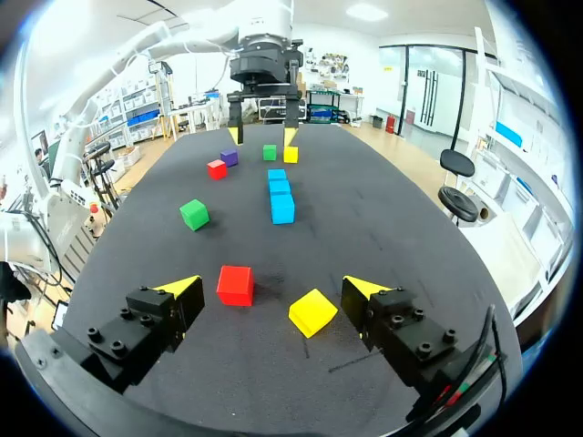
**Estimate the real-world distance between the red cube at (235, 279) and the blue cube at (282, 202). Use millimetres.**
Approximately 131 millimetres.

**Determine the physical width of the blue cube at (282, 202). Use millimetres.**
Approximately 32 millimetres.

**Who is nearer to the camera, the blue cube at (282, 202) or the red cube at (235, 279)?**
The red cube.

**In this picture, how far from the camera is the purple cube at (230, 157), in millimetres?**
Approximately 415 millimetres.

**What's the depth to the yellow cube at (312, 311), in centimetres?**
Approximately 14.4 centimetres.

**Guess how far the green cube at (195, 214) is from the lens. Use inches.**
Approximately 9.9 inches.

